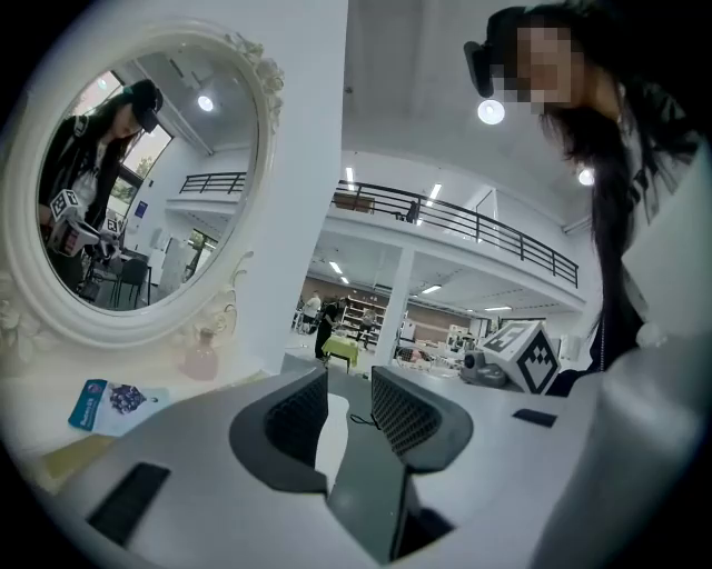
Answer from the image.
Depth comparison of the spot at (439,252) and the spot at (333,171): the farther is the spot at (439,252).
As the crow flies, the spot at (279,258) to the spot at (426,202) is 13 ft.
Relative to the spot at (279,258), the spot at (388,346) is further back by 7 ft.
Going straight from the spot at (458,227) to the spot at (439,252) covers 4 ft.
